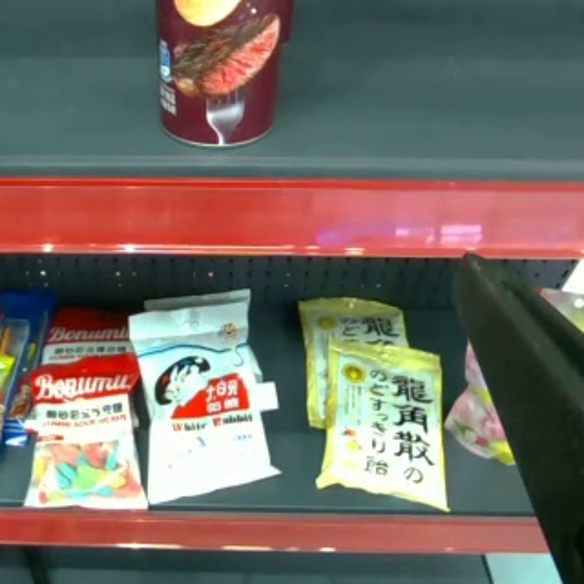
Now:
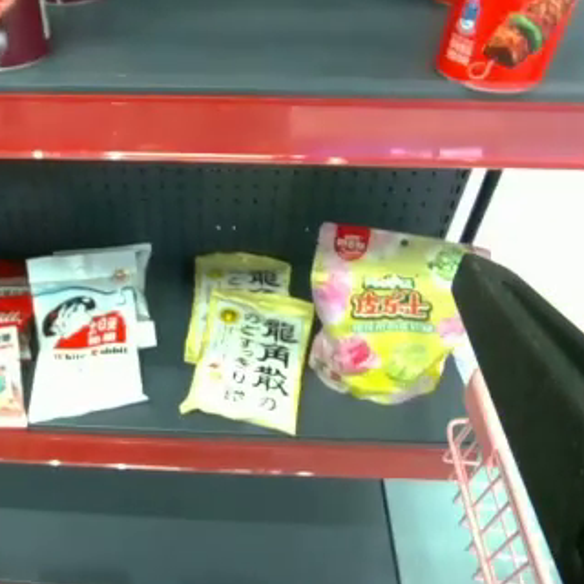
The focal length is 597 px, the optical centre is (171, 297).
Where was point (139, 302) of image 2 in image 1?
[252, 359]
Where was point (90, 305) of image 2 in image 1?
[204, 366]
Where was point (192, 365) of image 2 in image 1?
[320, 431]
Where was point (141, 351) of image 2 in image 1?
[264, 417]
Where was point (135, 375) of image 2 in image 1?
[262, 445]
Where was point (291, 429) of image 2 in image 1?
[442, 504]
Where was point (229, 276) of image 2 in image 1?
[342, 326]
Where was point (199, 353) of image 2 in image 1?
[326, 416]
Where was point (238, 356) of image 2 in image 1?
[373, 421]
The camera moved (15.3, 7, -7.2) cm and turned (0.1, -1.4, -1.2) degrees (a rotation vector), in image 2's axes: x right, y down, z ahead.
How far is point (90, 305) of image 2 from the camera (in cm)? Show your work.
In image 1: (204, 366)
Lens distortion: small
Without the rotation = (204, 366) rotated by (-0.1, 1.4, 1.2) degrees = (217, 368)
Parallax in x = 217 - 90 = 127 px
Pixels from centre = 217 - 171 = 46 px
Depth = (focal length * move right - pixels from centre * move ahead) / parallax = (597 * 15.3 - 46 * (-7.2)) / 127 = (9134.1 - (-331.2)) / 127 = 9465.3 / 127 = 74.5 cm
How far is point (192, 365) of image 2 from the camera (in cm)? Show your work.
In image 1: (320, 431)
Lens distortion: small
Without the rotation = (320, 431) rotated by (-0.1, 1.4, 1.2) degrees = (333, 436)
Parallax in x = 333 - 192 = 141 px
Pixels from centre = 333 - 171 = 162 px
Depth = (focal length * move right - pixels from centre * move ahead) / parallax = (597 * 15.3 - 162 * (-7.2)) / 141 = (9134.1 - (-1166.4)) / 141 = 10300.5 / 141 = 73.1 cm
